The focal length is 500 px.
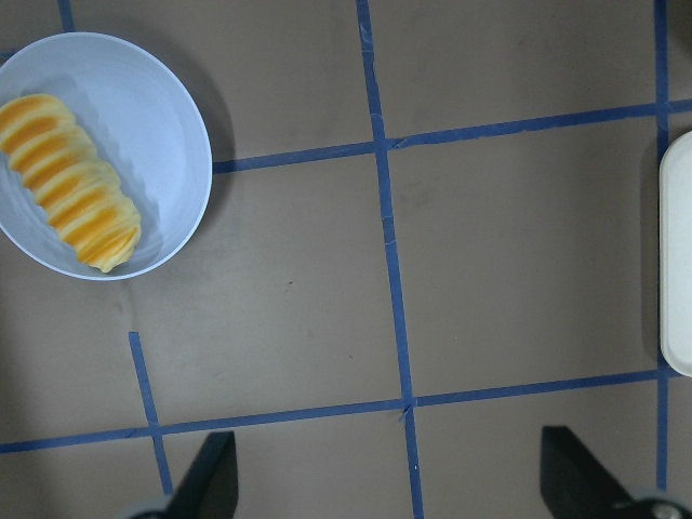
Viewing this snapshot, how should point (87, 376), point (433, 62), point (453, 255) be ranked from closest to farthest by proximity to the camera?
point (433, 62) → point (453, 255) → point (87, 376)

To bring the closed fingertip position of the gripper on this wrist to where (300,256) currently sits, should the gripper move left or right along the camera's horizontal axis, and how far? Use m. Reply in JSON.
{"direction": "left", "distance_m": 0.055}

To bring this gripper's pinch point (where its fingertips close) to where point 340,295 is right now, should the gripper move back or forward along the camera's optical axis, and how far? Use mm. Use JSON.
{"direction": "forward", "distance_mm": 297}

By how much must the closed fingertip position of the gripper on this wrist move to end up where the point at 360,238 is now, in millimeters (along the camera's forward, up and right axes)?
(286, 76, -1)

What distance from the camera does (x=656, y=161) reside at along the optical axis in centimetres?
42.9

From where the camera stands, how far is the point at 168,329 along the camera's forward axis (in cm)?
46.7

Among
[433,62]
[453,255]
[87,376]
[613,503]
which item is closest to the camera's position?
[613,503]

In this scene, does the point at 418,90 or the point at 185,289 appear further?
the point at 185,289

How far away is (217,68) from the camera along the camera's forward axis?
0.420 meters

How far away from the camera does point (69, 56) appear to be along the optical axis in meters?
0.405

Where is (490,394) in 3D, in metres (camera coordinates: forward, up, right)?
(0.475, -0.127, 0.134)

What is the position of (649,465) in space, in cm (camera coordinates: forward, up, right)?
(48.7, -20.1, 29.4)

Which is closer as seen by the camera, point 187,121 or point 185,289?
point 187,121

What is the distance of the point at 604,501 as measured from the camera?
110 millimetres

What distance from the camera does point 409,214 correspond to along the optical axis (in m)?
0.441

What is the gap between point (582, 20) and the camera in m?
0.407

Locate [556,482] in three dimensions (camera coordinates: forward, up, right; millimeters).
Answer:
(134, -60, 56)

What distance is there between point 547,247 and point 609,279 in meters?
0.065

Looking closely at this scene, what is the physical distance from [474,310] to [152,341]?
0.298 metres

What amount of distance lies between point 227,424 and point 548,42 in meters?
0.444

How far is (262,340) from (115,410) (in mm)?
162

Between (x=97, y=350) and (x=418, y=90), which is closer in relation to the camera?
(x=418, y=90)

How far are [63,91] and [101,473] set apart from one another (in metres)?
0.362

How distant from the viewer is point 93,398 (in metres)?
0.482

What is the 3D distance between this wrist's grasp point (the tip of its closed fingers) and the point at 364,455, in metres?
0.356

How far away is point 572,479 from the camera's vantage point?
0.406 feet

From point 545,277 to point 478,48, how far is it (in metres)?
0.206
